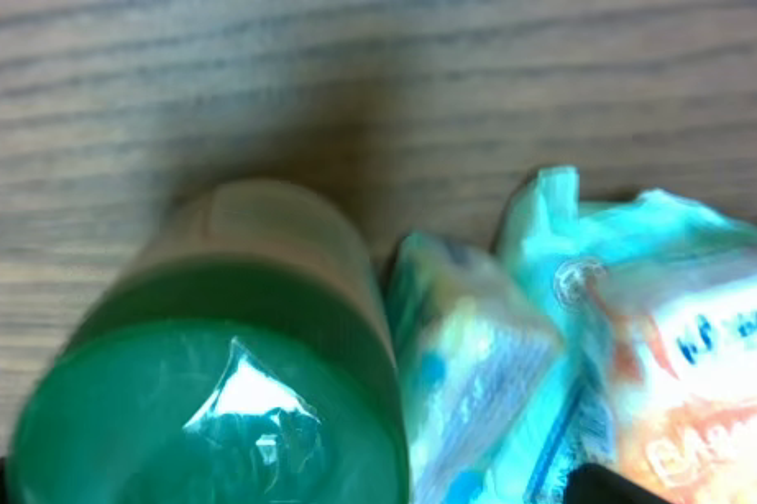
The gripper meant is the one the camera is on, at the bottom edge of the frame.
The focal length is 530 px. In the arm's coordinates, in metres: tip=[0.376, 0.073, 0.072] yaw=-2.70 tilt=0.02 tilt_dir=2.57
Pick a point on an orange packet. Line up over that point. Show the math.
Orange packet: at (711, 409)
Going straight down, the gripper lands at: (311, 488)
Offset right in the picture ≈ 0.086 m
Offset up in the picture ≈ 0.001 m
Picture right, in the arm's axes = (cos(yaw), sin(yaw)) = (cos(-2.70), sin(-2.70)) = (-0.904, -0.427)
Picture up, in the arm's axes = (-sin(yaw), cos(yaw)) = (0.427, -0.904)
Move = offset right × picture right + offset up × picture up = 0.086 × (-0.904, -0.427) + 0.001 × (0.427, -0.904) = (-0.077, -0.038) m
Goal = tip + move = (0.376, 0.073) + (-0.077, -0.038) = (0.299, 0.035) m
Length of the move = √((-0.077)² + (-0.038)²) = 0.086 m
Already lined up (within 0.02 m)? 0.086 ≥ 0.02, so no
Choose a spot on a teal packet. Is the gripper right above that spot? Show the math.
Teal packet: at (552, 411)
Going straight down, the gripper lands at: (311, 488)
Offset right in the picture ≈ 0.068 m
Offset up in the picture ≈ -0.022 m (measured parallel to the ground, though from here the point appears above the landing spot)
Picture right, in the arm's axes = (cos(yaw), sin(yaw)) = (cos(-2.70), sin(-2.70)) = (-0.904, -0.427)
Picture up, in the arm's axes = (-sin(yaw), cos(yaw)) = (0.427, -0.904)
Move = offset right × picture right + offset up × picture up = 0.068 × (-0.904, -0.427) + (-0.022) × (0.427, -0.904) = (-0.071, -0.009) m
Goal = tip + move = (0.376, 0.073) + (-0.071, -0.009) = (0.305, 0.064) m
Length of the move = √((-0.071)² + (-0.009)²) = 0.072 m
Lined up (within 0.02 m)? 0.072 ≥ 0.02, so no
